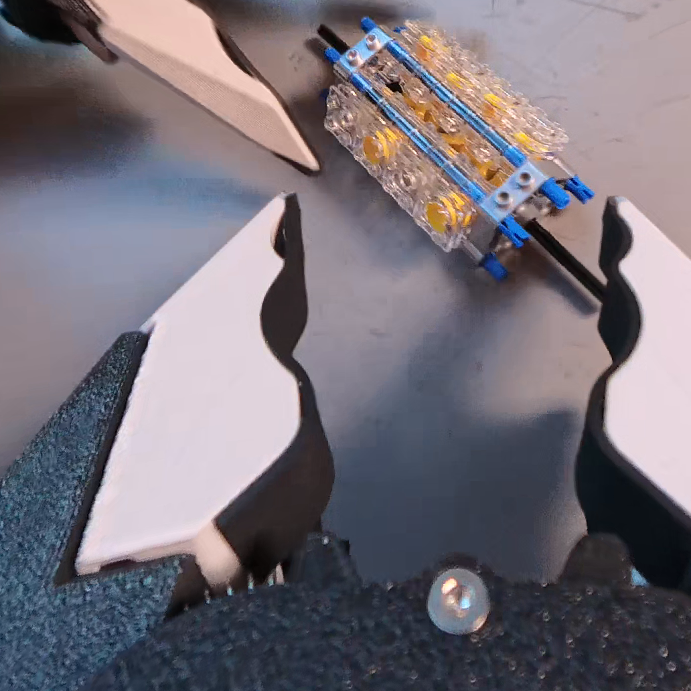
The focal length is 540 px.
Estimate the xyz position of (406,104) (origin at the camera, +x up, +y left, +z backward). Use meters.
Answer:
(0.074, -0.019, -0.155)

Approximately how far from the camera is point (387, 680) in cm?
5.2

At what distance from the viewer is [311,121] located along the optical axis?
0.652 feet

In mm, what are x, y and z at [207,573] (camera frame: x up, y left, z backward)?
(-24, 14, -70)

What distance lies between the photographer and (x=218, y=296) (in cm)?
10.4

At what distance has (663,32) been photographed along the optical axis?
15.1 centimetres

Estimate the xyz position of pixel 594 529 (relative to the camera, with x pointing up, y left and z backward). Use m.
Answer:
(-0.026, -0.037, -0.079)

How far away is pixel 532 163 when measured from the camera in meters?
0.135

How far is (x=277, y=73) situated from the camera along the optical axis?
20.9cm

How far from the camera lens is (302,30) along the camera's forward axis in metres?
0.207

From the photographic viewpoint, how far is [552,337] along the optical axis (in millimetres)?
155

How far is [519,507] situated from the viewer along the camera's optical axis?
0.154m
